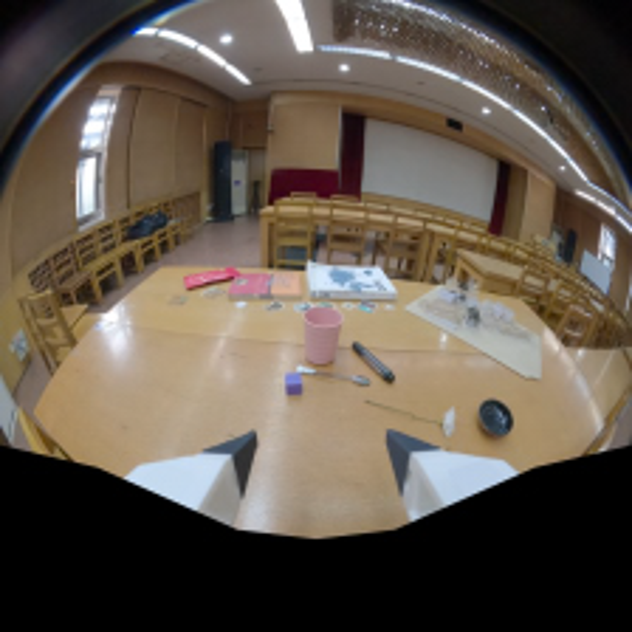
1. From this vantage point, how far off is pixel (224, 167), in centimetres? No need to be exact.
472
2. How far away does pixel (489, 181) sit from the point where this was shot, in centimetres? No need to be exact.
529
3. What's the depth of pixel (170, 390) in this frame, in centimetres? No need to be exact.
41
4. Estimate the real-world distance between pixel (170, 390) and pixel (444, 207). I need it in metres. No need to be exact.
7.77
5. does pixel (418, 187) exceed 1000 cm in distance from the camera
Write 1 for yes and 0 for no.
0
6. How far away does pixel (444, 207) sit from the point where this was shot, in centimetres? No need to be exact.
607
